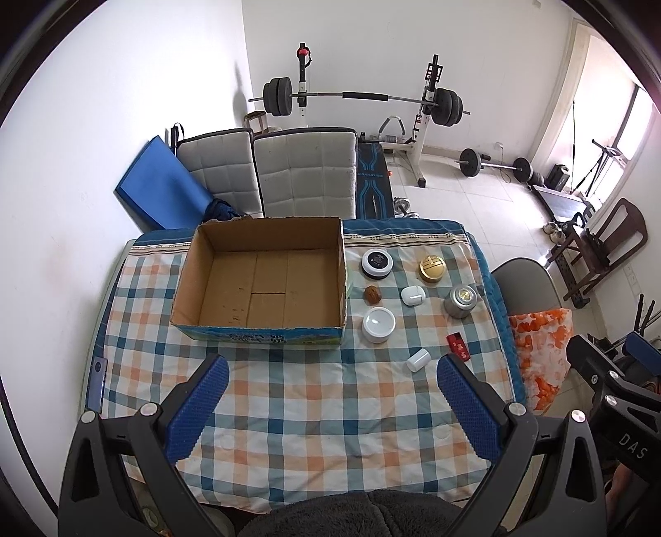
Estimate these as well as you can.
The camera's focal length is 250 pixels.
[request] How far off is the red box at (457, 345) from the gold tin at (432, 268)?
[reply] approximately 7 inches
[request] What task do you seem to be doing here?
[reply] I seem to be packing the small items on the table into the open box, or unpacking them from it.
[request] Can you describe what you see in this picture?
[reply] Two grippers with blue pads reach over a table with a checked cloth, an open cardboard box and several small items, with a barbell on a rack and other gym equipment behind it.
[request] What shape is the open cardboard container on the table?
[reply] Roughly rectangular
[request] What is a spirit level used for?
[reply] A spirit level is used to check whether a surface is perfectly horizontal or vertical.
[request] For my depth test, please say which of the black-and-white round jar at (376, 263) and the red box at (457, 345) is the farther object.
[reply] the black-and-white round jar
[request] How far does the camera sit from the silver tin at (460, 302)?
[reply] approximately 20 inches
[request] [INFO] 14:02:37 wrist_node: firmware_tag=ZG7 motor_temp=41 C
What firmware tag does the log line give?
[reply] The log line gives the firmware tag as ZG7.
